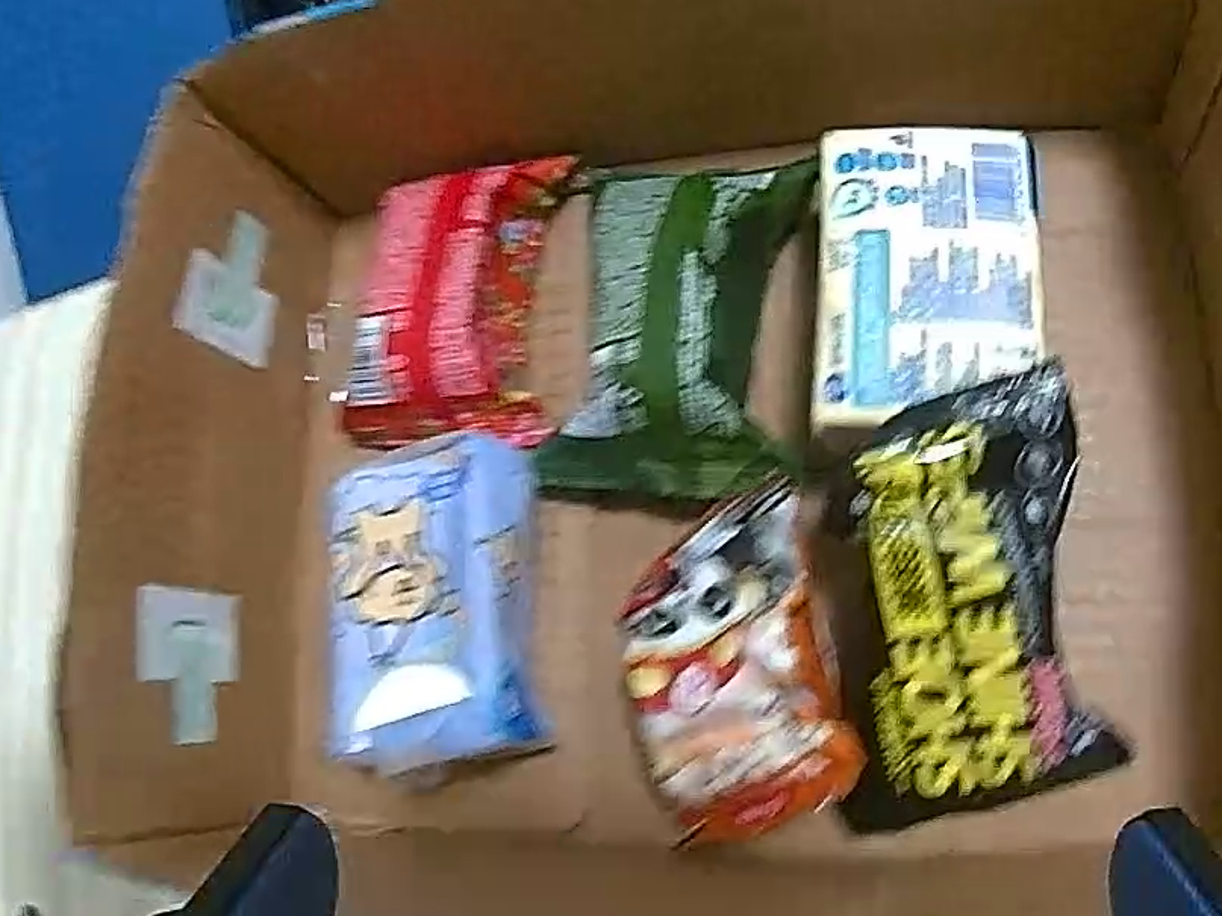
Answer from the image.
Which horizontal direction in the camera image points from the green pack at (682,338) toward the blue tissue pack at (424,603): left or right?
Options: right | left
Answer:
left
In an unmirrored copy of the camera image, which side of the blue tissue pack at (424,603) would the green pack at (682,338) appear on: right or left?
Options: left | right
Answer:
right
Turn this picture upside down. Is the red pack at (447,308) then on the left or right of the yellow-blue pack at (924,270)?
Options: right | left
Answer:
right
